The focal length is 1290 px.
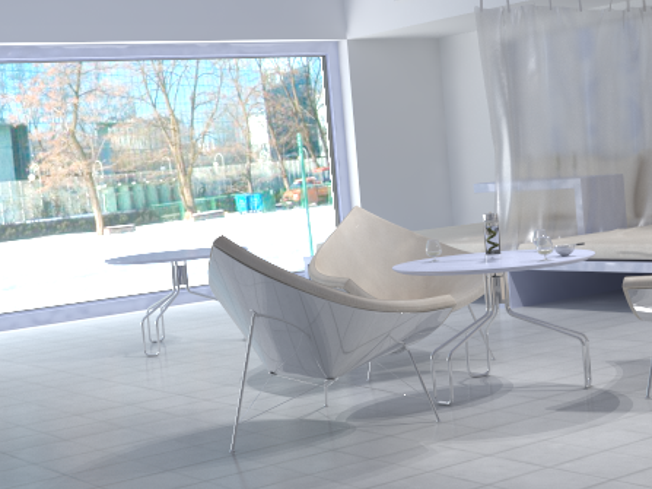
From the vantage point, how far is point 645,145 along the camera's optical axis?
8723 millimetres

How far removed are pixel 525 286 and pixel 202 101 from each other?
194 inches

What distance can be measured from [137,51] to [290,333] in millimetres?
5656

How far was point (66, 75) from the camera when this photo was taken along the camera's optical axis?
11.2 metres

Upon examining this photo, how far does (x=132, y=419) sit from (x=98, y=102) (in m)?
6.46

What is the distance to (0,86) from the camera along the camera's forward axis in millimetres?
10887

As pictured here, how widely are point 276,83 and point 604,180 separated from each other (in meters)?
4.69

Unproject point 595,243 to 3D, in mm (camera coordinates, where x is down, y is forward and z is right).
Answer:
(-9, 7366, 1548)

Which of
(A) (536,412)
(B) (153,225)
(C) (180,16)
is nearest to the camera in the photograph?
(A) (536,412)

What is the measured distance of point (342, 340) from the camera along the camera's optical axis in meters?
4.51

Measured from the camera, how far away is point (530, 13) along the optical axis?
317 inches

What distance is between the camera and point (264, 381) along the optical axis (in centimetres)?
601

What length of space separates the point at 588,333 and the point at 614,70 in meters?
2.56

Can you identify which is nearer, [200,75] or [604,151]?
[604,151]

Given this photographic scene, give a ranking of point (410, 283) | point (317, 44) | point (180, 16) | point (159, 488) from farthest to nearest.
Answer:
1. point (317, 44)
2. point (180, 16)
3. point (410, 283)
4. point (159, 488)

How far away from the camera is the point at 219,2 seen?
1003cm

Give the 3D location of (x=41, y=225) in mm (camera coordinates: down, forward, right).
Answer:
(-163, 11098, -2415)

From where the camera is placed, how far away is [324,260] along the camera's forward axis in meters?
6.17

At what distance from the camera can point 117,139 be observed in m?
11.5

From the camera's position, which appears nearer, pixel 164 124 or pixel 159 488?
pixel 159 488

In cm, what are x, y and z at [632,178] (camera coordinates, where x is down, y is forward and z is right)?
(-44, 860, 205)

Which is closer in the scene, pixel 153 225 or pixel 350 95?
pixel 350 95

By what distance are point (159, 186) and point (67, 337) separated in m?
3.50
